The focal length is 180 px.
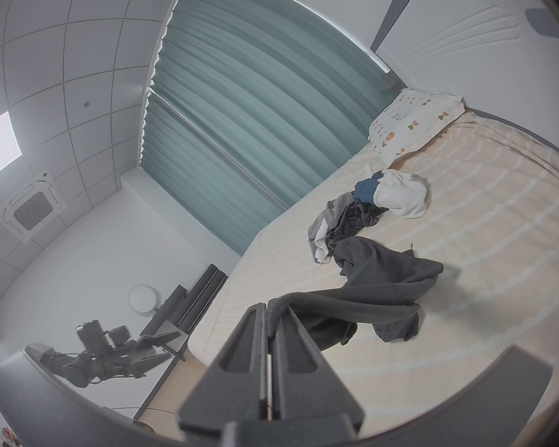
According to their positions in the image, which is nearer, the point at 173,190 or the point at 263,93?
the point at 263,93

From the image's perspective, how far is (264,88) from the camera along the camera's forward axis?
140.2cm

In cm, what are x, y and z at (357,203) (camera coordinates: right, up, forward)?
(27.7, 6.7, 60.2)

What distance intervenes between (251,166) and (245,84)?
3.032 feet

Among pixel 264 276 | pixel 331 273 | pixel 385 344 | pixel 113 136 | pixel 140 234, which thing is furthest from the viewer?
pixel 140 234

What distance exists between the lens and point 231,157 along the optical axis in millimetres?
2018

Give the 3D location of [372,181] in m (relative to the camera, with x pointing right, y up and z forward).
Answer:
(0.321, 0.139, 0.566)

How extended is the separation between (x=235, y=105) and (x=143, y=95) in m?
1.566

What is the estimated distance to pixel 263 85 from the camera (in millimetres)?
1381

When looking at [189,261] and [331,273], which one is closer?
[331,273]

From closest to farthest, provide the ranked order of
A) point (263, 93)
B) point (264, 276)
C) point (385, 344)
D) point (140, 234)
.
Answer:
point (385, 344), point (264, 276), point (263, 93), point (140, 234)

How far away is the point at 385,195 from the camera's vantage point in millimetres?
480

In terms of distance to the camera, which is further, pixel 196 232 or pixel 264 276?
pixel 196 232

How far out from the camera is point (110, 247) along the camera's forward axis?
223.4 cm

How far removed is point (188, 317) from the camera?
2.372 m

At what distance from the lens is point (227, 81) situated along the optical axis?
4.674 ft

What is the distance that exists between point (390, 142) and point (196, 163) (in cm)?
238.5

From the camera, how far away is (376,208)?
22.63 inches

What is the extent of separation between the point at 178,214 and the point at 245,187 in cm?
160.9

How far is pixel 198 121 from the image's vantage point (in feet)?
5.979

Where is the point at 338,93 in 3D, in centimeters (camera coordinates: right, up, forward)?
(53.1, 109.7, 126.1)

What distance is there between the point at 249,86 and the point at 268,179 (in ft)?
3.411

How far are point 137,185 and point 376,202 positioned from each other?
365.2 centimetres
